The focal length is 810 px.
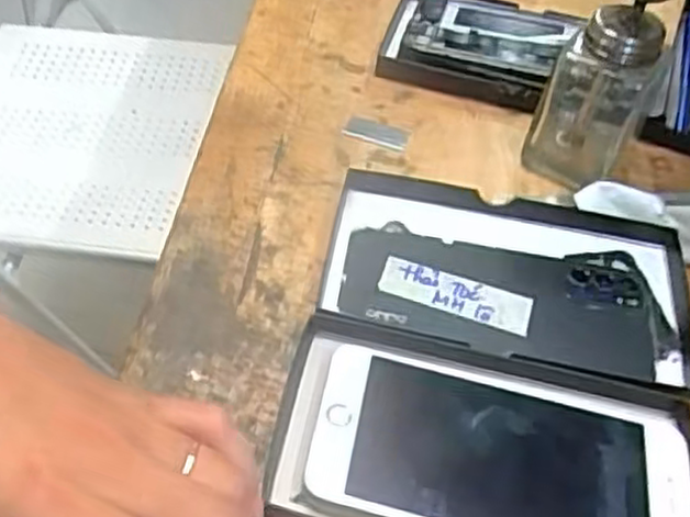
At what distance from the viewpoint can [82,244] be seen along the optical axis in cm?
79.4

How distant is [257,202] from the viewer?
45.1 centimetres

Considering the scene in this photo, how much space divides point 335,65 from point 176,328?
23.8 cm

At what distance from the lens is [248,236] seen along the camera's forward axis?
0.43m

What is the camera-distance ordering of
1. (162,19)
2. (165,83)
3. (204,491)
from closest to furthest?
1. (204,491)
2. (165,83)
3. (162,19)

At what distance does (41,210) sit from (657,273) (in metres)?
0.61

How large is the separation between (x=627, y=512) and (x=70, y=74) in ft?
2.76

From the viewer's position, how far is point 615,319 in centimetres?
41.6

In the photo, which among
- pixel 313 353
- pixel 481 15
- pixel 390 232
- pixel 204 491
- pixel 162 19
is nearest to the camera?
pixel 204 491

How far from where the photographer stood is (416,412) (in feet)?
1.19

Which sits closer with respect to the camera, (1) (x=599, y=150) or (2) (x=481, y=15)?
(1) (x=599, y=150)

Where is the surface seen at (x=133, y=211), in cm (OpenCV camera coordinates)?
(-21.9, -4.9, 82.1)

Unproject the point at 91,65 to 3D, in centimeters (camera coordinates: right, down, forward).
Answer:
(-31.8, -24.3, 98.2)

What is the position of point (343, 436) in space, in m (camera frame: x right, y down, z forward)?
(-0.001, 0.075, 0.352)

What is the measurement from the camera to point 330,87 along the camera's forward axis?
0.52 metres

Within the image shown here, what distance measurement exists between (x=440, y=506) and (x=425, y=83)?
0.946 feet

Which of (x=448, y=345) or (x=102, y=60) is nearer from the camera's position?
(x=448, y=345)

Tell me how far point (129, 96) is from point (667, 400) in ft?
2.50

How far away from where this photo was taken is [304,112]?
1.656 feet

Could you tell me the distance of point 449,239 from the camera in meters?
0.45

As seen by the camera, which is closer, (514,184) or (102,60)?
(514,184)

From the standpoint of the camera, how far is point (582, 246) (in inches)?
17.81

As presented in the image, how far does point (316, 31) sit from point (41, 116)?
19.34 inches
